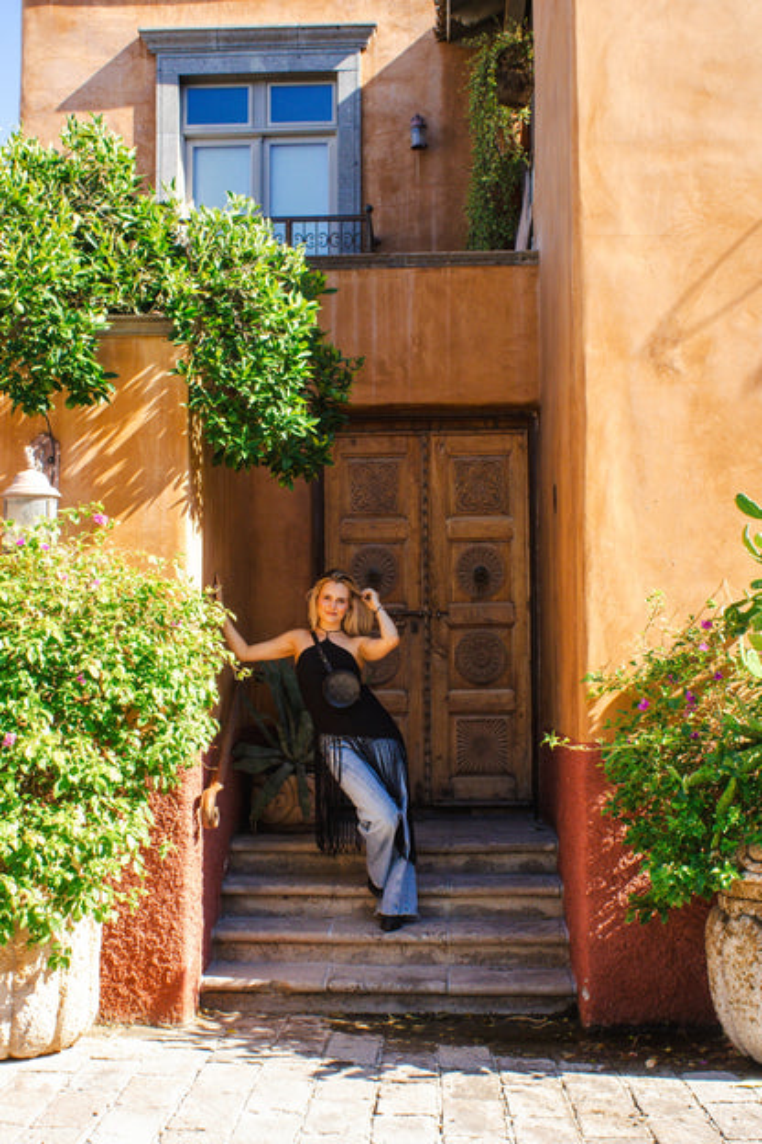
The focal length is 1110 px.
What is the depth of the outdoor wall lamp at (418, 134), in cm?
990.6
